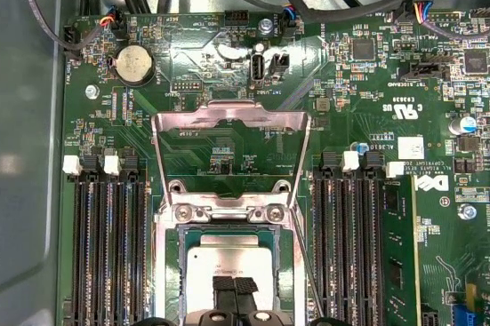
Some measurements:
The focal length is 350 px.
Does the small white sticker fit in 3 cm of space side to side? -> Yep
Not the pixel distance, the real one: how far is the small white sticker at (x=410, y=147) from the cpu cover at (x=229, y=111)? -> ~9.6 cm
Please tell me the depth of the small white sticker as seen from the camera. -> Roughly 18.1 cm from the viewpoint.
From this vantage point, how far off is the cpu cover? -> About 17.8 cm.
